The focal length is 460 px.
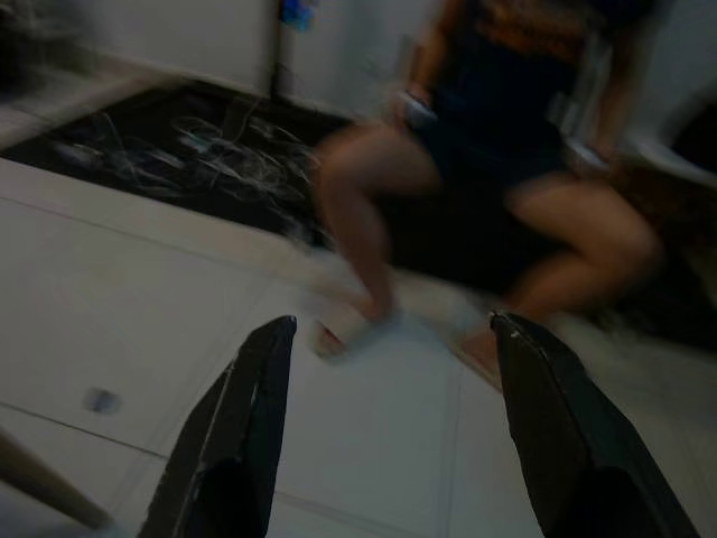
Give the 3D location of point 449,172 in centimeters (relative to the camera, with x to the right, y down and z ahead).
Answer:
(19.2, -19.2, 96.6)

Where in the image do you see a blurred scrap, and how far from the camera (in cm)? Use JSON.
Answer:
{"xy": [101, 400], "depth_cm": 85.3}

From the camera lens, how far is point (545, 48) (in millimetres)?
860

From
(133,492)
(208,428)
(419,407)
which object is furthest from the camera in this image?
(419,407)

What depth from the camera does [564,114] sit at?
0.925 m

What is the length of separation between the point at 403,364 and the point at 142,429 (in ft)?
1.762

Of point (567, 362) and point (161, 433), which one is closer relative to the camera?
point (567, 362)

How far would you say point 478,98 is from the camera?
2.964ft

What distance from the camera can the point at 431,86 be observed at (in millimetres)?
936

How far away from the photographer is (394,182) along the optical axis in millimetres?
933

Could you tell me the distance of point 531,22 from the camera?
2.781ft

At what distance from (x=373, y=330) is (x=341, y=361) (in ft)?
0.419

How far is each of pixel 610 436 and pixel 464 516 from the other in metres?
0.844

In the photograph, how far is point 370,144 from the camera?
2.836 ft

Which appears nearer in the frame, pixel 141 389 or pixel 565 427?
pixel 565 427

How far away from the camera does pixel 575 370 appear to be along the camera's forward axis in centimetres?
8.5

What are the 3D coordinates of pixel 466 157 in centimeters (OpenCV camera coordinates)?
(21.7, -21.2, 91.7)

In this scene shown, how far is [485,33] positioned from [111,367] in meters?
0.986
